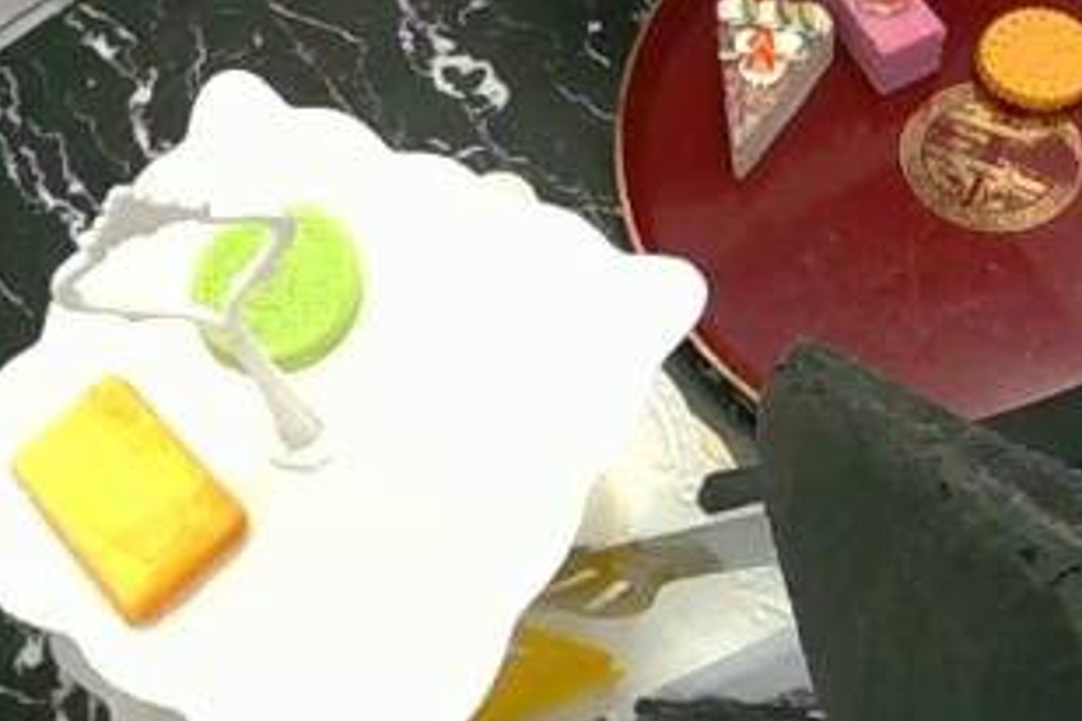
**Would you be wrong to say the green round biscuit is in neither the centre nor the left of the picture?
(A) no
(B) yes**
(B)

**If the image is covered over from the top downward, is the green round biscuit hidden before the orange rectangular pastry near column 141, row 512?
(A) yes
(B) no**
(A)

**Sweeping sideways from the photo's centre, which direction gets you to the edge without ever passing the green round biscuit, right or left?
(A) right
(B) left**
(A)

